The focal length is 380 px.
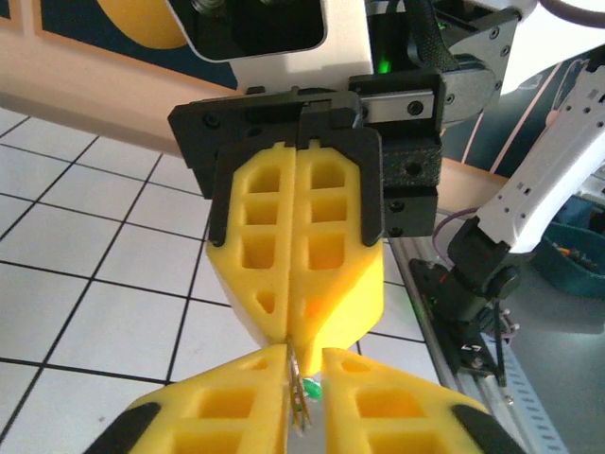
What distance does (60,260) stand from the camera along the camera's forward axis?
15.37 inches

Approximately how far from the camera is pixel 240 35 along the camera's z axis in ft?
0.40

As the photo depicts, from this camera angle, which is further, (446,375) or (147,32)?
(147,32)

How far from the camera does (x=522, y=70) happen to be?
0.787 ft

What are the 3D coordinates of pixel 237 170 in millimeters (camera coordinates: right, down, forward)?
(-20, -19, 120)

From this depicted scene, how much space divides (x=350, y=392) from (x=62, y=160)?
1.898 ft

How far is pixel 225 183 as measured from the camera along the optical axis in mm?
118

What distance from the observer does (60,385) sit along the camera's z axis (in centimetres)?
29.9

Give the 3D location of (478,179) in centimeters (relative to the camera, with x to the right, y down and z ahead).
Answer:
(37.3, -10.5, 78.0)

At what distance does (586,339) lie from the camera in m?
0.60

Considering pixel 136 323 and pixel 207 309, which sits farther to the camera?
pixel 207 309

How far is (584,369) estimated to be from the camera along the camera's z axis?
21.28 inches

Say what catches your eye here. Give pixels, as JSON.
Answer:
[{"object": "keys", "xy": [310, 388]}]

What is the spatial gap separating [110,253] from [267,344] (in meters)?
0.38

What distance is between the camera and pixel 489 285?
0.45 meters

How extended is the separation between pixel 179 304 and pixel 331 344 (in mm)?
330

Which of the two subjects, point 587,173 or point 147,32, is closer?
point 587,173

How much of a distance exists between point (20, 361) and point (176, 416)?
0.33 m
